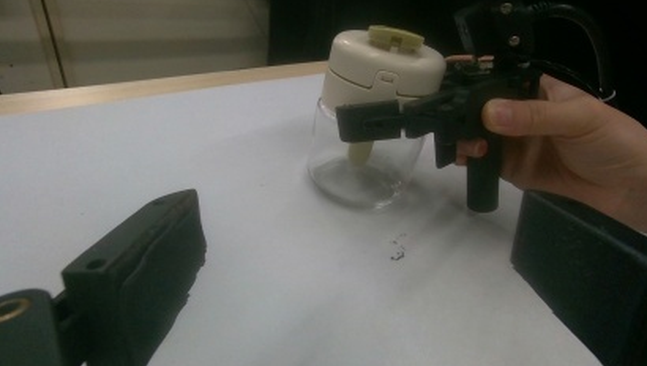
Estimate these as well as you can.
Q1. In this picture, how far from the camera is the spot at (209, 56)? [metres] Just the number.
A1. 1.629

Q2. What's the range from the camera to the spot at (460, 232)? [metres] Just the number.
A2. 0.264

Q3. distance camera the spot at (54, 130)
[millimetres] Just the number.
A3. 284

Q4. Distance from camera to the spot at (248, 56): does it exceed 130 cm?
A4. yes

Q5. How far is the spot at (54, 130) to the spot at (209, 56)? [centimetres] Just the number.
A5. 149.3

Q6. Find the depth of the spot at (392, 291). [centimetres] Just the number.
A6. 20.6

